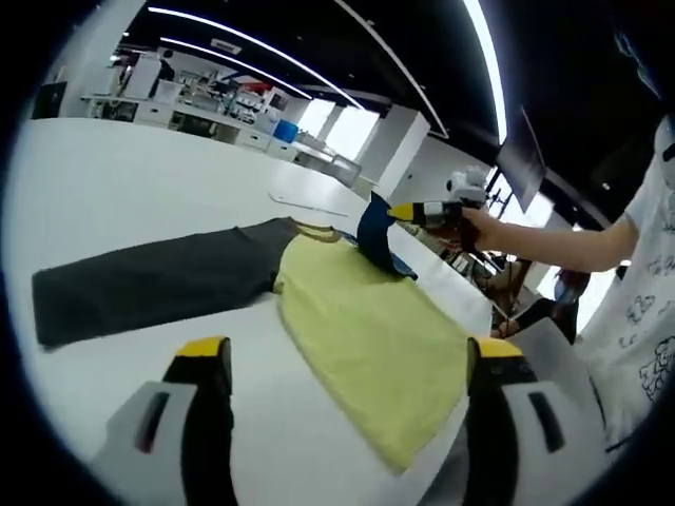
- Distance (the blue sleeve at (377, 237), the garment at (359, 316)) (inches): 6.9
- the surface at (252, 234) z distance from camera (inches): 13.2
- the garment at (359, 316)/the blue sleeve at (377, 237) farther from lens: blue sleeve
- the surface at (295, 298) z distance from camera (inches): 10.2
- the surface at (460, 72) depth (inches): 84.9
- depth order the surface at (438, 121) vs the surface at (432, 140) - farther: surface at (432, 140)
